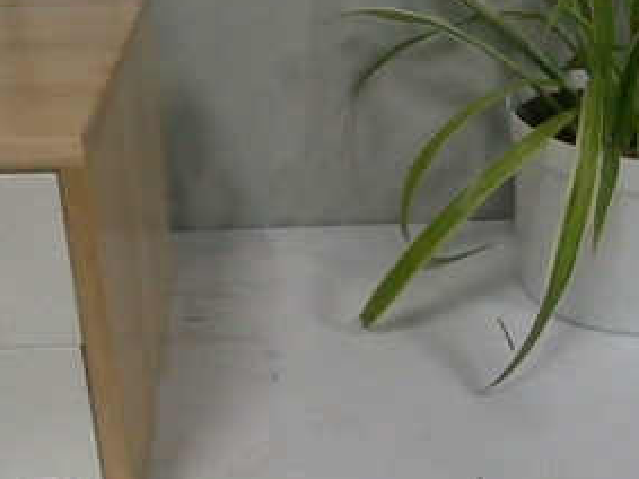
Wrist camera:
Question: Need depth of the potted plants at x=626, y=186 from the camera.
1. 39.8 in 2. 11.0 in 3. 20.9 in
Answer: 3. 20.9 in

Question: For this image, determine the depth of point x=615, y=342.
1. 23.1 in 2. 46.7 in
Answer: 1. 23.1 in

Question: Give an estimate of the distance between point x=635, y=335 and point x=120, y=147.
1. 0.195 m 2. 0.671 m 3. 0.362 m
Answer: 3. 0.362 m

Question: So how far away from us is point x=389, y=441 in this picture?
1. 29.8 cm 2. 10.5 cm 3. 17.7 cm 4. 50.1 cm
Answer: 4. 50.1 cm

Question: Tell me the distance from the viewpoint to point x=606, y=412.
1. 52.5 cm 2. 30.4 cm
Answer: 1. 52.5 cm

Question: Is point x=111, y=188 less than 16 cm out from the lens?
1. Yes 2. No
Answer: 2. No

